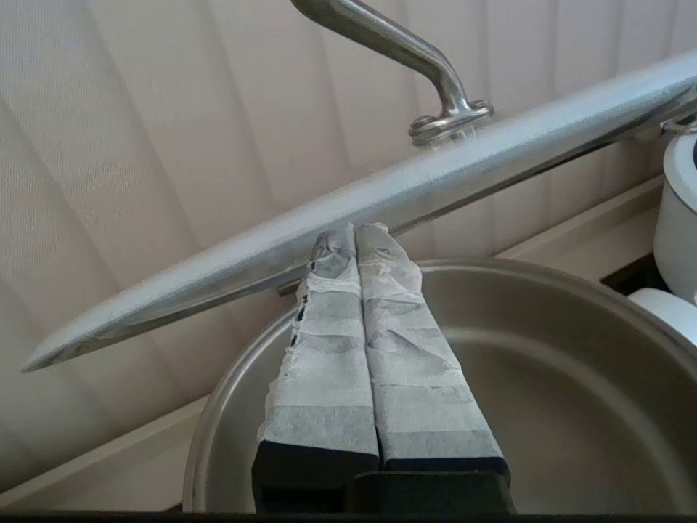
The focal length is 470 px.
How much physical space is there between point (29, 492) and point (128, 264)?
23.3 centimetres

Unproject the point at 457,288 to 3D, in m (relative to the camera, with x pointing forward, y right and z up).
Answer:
(0.404, 0.091, -0.023)

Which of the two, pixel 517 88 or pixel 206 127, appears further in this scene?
pixel 517 88

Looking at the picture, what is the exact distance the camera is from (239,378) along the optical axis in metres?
0.343

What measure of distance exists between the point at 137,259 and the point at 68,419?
181 mm

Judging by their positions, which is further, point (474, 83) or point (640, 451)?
point (474, 83)

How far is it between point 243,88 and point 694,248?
39.1 centimetres

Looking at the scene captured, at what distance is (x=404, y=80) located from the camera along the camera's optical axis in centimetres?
40.7

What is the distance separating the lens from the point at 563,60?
0.459 metres

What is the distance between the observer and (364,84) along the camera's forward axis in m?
0.395

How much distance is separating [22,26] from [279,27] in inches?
6.52

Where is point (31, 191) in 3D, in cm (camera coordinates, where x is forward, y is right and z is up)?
(32.4, -22.8, 5.0)

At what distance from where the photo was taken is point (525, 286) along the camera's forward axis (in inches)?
14.78

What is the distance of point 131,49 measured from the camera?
0.308 meters

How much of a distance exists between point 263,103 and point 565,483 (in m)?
0.361

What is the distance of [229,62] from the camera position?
13.41 inches

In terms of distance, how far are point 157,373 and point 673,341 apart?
41.3cm

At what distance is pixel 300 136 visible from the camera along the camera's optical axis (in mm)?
398

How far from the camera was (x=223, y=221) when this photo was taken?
41.5 cm

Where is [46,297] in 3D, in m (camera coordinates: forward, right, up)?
(0.369, -0.248, -0.029)
